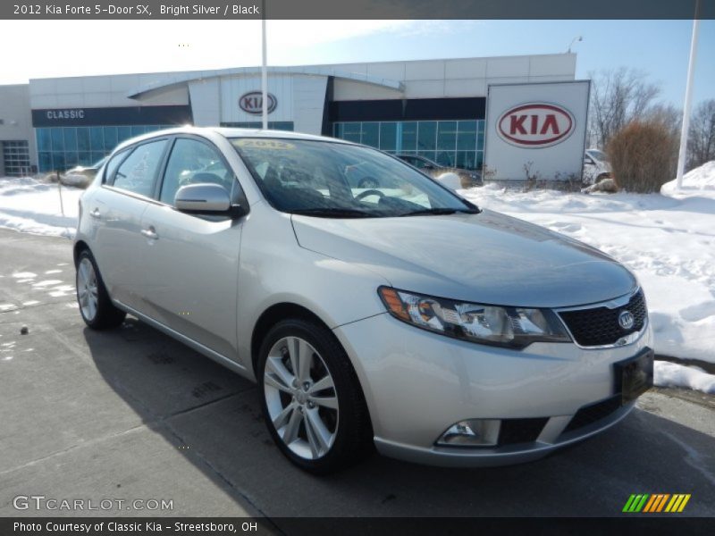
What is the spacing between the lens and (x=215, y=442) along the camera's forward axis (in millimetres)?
2834

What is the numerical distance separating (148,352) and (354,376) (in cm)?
249

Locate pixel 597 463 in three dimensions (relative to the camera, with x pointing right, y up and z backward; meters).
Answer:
(1.22, -0.99, -2.72)

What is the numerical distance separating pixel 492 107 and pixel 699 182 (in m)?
8.48

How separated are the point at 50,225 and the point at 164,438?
10455 mm

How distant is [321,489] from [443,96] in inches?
1281

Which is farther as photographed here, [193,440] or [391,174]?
[391,174]

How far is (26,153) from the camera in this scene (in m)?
44.6

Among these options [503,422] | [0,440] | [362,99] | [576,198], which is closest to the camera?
[503,422]

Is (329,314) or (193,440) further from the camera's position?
(193,440)

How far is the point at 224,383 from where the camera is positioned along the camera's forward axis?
11.8 ft

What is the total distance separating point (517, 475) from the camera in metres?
2.61

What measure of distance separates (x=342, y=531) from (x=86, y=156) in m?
45.4

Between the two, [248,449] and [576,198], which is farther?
[576,198]

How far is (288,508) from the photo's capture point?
2.31 m

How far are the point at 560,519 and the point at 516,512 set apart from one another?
0.60 feet

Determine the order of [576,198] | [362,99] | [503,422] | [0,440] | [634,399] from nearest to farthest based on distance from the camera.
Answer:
[503,422], [634,399], [0,440], [576,198], [362,99]

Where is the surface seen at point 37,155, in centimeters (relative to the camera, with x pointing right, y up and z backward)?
(-2614, 915, -4366)

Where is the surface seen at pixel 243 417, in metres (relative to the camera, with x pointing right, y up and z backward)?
(-0.66, -0.87, -3.12)

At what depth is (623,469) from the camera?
8.74ft

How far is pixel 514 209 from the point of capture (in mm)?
10812

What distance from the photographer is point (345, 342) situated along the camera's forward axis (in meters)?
2.19

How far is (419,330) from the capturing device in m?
2.05
